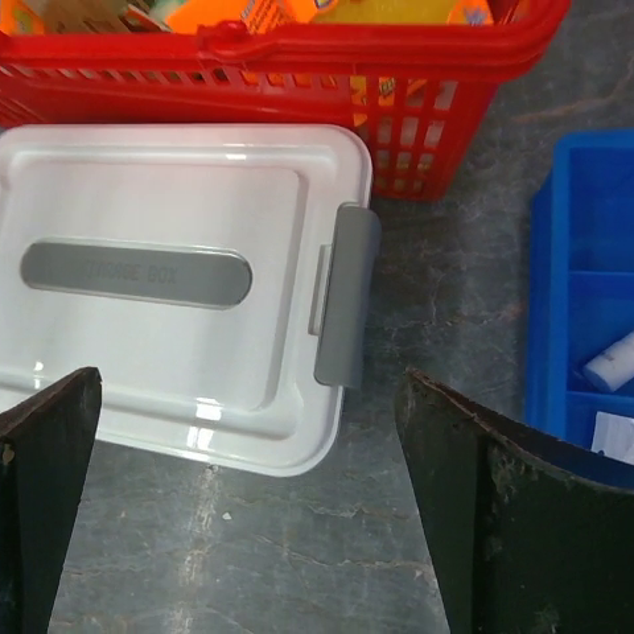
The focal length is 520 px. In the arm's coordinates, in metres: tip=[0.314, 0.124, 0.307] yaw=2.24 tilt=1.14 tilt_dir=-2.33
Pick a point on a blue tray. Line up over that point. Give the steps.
Blue tray: at (605, 205)
Spot straight below the gripper: (322, 408)
Gap right in the picture: about 0.206 m
Gap up in the picture: about 0.159 m
Picture right, in the arm's axes = (cos(yaw), sin(yaw)) = (cos(2.24), sin(2.24)) = (-0.620, 0.784)
Picture up, in the arm's axes = (-sin(yaw), cos(yaw)) = (-0.784, -0.620)
Move = gap right * picture right + gap up * picture up = 0.206 * (-0.620, 0.784) + 0.159 * (-0.784, -0.620) = (-0.252, 0.063) m
Target = tip + move = (0.314, 0.124) + (-0.252, 0.063) = (0.062, 0.187) m
Length of the move = sqrt((-0.252)^2 + 0.063^2) = 0.260 m
Lined up before moving (within 0.02 m)? 0.260 >= 0.02, so no
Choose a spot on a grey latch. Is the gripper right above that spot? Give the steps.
Grey latch: at (338, 366)
Spot straight below the gripper: (322, 408)
Gap right in the picture: about 0.009 m
Gap up in the picture: about 0.022 m
Picture right, in the arm's axes = (cos(yaw), sin(yaw)) = (cos(2.24), sin(2.24)) = (-0.620, 0.784)
Picture up, in the arm's axes = (-sin(yaw), cos(yaw)) = (-0.784, -0.620)
Move = gap right * picture right + gap up * picture up = 0.009 * (-0.620, 0.784) + 0.022 * (-0.784, -0.620) = (-0.023, -0.007) m
Target = tip + move = (0.314, 0.124) + (-0.023, -0.007) = (0.291, 0.117) m
Length of the move = sqrt((-0.023)^2 + (-0.007)^2) = 0.024 m
Lined up (within 0.02 m)? 0.024 >= 0.02, so no
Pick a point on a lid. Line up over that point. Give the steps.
Lid: at (192, 260)
Spot straight below the gripper: (322, 408)
Gap right in the picture: about -0.078 m
Gap up in the picture: about 0.092 m
Picture right, in the arm's axes = (cos(yaw), sin(yaw)) = (cos(2.24), sin(2.24)) = (-0.620, 0.784)
Picture up, in the arm's axes = (-sin(yaw), cos(yaw)) = (-0.784, -0.620)
Move = gap right * picture right + gap up * picture up = -0.078 * (-0.620, 0.784) + 0.092 * (-0.784, -0.620) = (-0.024, -0.118) m
Target = tip + move = (0.314, 0.124) + (-0.024, -0.118) = (0.290, 0.006) m
Length of the move = sqrt((-0.024)^2 + (-0.118)^2) = 0.120 m
Lined up before moving (within 0.02 m)? 0.120 >= 0.02, so no
